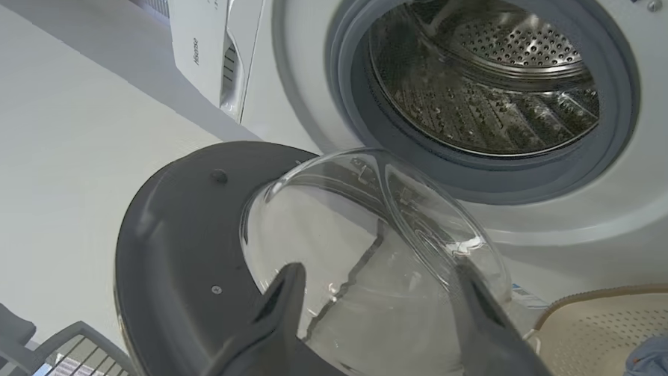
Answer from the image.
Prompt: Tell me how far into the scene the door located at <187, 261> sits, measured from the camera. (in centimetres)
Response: Roughly 26.1 centimetres from the viewpoint.

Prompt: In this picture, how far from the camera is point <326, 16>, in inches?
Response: 14.7 inches, roughly.

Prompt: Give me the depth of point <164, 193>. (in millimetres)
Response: The depth is 298 millimetres.

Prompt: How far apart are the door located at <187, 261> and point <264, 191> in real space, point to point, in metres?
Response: My estimate is 0.097 metres.

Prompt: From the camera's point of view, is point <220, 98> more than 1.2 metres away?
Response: nope

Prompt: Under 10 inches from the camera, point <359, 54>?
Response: nope

